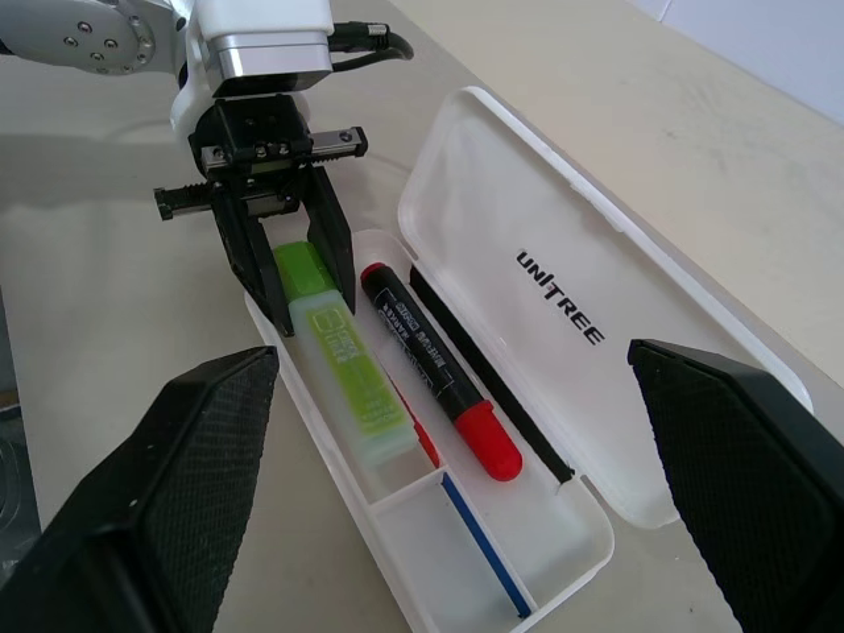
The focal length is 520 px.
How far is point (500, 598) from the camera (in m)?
0.20
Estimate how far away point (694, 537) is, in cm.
8.0
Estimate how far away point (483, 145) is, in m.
0.25
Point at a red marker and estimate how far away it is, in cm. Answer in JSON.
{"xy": [462, 401], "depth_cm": 23.2}
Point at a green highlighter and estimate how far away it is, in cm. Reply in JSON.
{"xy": [359, 398], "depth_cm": 22.0}
